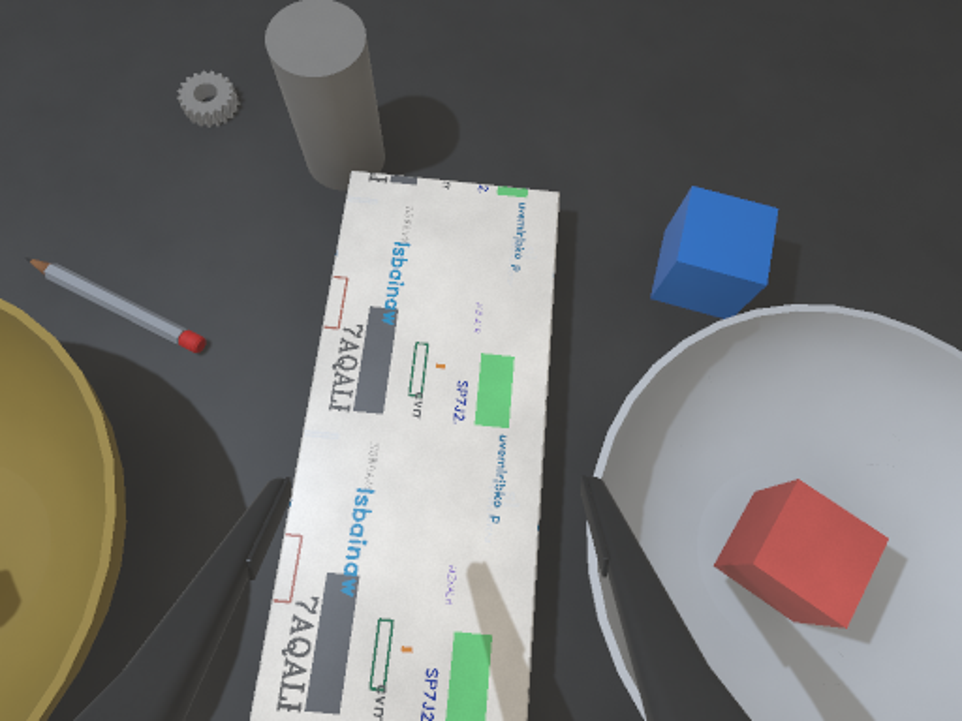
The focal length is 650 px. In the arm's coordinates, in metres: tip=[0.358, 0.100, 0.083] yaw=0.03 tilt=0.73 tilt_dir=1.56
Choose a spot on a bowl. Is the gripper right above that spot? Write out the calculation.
Bowl: at (844, 440)
Spot straight below the gripper: (442, 519)
Error right in the picture ≈ 0.176 m
Error up in the picture ≈ 0.036 m
Picture right, in the arm's axes = (cos(yaw), sin(yaw)) = (cos(0.03), sin(0.03)) = (1.000, 0.030)
Picture up, in the arm's axes = (-sin(yaw), cos(yaw)) = (-0.030, 1.000)
Move = error right × picture right + error up × picture up = 0.176 × (1.000, 0.030) + 0.036 × (-0.030, 1.000) = (0.175, 0.041) m
Target = tip + move = (0.358, 0.100) + (0.175, 0.041) = (0.533, 0.141) m
Distance to move = √(0.175² + 0.041²) = 0.180 m
Lined up (within 0.02 m)? 0.180 ≥ 0.02, so no
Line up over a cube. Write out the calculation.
Cube: at (803, 554)
Spot straight below the gripper: (442, 519)
Error right in the picture ≈ 0.132 m
Error up in the picture ≈ -0.014 m
Picture right, in the arm's axes = (cos(yaw), sin(yaw)) = (cos(0.03), sin(0.03)) = (1.000, 0.030)
Picture up, in the arm's axes = (-sin(yaw), cos(yaw)) = (-0.030, 1.000)
Move = error right × picture right + error up × picture up = 0.132 × (1.000, 0.030) + (-0.014) × (-0.030, 1.000) = (0.132, -0.010) m
Target = tip + move = (0.358, 0.100) + (0.132, -0.010) = (0.490, 0.090) m
Distance to move = √(0.132² + (-0.010)²) = 0.132 m
Lined up to begin with (within 0.02 m)? 0.132 ≥ 0.02, so no
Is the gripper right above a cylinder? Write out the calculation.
Cylinder: at (327, 89)
Spot straight below the gripper: (442, 519)
Error right in the picture ≈ -0.048 m
Error up in the picture ≈ 0.164 m
Picture right, in the arm's axes = (cos(yaw), sin(yaw)) = (cos(0.03), sin(0.03)) = (1.000, 0.030)
Picture up, in the arm's axes = (-sin(yaw), cos(yaw)) = (-0.030, 1.000)
Move = error right × picture right + error up × picture up = -0.048 × (1.000, 0.030) + 0.164 × (-0.030, 1.000) = (-0.053, 0.163) m
Target = tip + move = (0.358, 0.100) + (-0.053, 0.163) = (0.305, 0.263) m
Distance to move = √((-0.053)² + 0.163²) = 0.171 m
Lined up (within 0.02 m)? 0.171 ≥ 0.02, so no
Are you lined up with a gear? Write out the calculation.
Gear: at (207, 89)
Spot straight below the gripper: (442, 519)
Error right in the picture ≈ -0.125 m
Error up in the picture ≈ 0.219 m
Picture right, in the arm's axes = (cos(yaw), sin(yaw)) = (cos(0.03), sin(0.03)) = (1.000, 0.030)
Picture up, in the arm's axes = (-sin(yaw), cos(yaw)) = (-0.030, 1.000)
Move = error right × picture right + error up × picture up = -0.125 × (1.000, 0.030) + 0.219 × (-0.030, 1.000) = (-0.132, 0.215) m
Target = tip + move = (0.358, 0.100) + (-0.132, 0.215) = (0.226, 0.315) m
Distance to move = √((-0.132)² + 0.215²) = 0.252 m
Lined up (within 0.02 m)? 0.252 ≥ 0.02, so no
